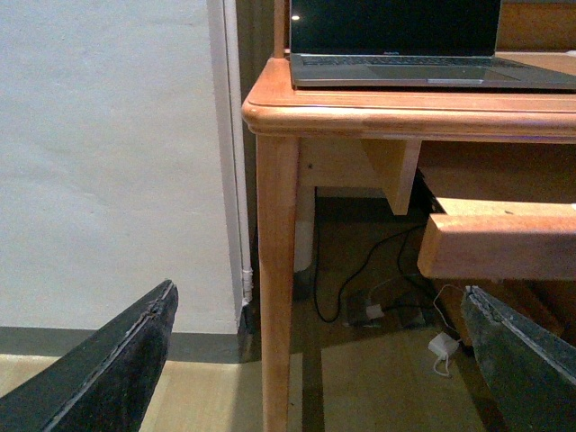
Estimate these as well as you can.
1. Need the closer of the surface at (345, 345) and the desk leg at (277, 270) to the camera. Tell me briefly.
The desk leg at (277, 270) is closer to the camera.
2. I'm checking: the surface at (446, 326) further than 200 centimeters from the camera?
No.
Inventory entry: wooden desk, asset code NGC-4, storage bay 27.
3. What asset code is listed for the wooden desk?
NGC-4
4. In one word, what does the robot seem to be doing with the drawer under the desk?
Opening
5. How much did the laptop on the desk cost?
Can't tell from the photo.
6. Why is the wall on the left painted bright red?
It isn't red; it's whitish-grey.
